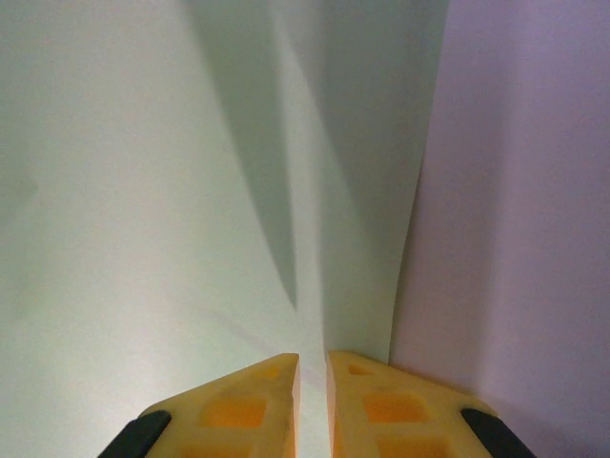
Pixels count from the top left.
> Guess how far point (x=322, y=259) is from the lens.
about 3.6 in
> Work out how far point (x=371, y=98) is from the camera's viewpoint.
about 2.9 in
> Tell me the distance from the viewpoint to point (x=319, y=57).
about 3.2 in
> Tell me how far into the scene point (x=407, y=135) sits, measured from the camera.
about 2.8 in
